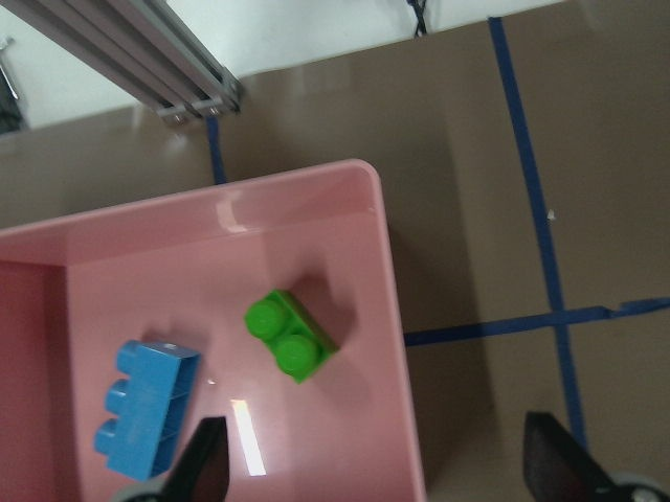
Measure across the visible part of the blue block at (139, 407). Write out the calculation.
Actual size ≈ 5.9 cm
Opposite edges: (106, 399), (182, 419)
Size in the image = √((182 − 106)² + (419 − 399)²) = 79 px
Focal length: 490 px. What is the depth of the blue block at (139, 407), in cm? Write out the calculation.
Depth = focal length × actual size / size in the image = 490 × 5.9 / 79 = 36.6 cm
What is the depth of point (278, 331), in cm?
33.0
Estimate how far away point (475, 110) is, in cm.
36.3
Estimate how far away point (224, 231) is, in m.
0.376
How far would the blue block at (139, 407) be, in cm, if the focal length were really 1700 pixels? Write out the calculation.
Depth = focal length × actual size / size in the image = 1700 × 5.9 / 79 = 127.0 cm
